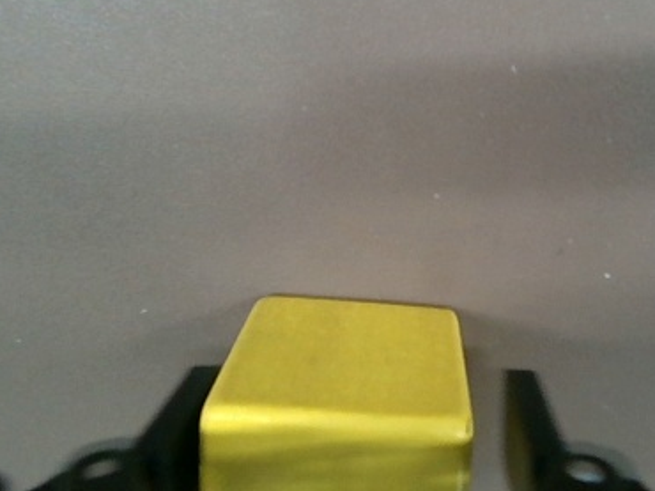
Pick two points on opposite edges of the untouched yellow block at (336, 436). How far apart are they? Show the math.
Physical size: about 5.0 cm
Edges: (202, 436), (471, 436)
Size in pixels = 471 - 202 = 269 px
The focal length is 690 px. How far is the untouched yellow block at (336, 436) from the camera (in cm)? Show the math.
Depth = focal length * physical size / size in pixels = 690 * 5.0 / 269 = 12.8 cm
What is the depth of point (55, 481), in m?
0.11
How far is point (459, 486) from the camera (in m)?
0.13
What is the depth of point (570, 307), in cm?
16.6
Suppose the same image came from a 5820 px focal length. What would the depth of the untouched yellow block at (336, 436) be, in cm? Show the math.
Depth = focal length * physical size / size in pixels = 5820 * 5.0 / 269 = 108.2 cm
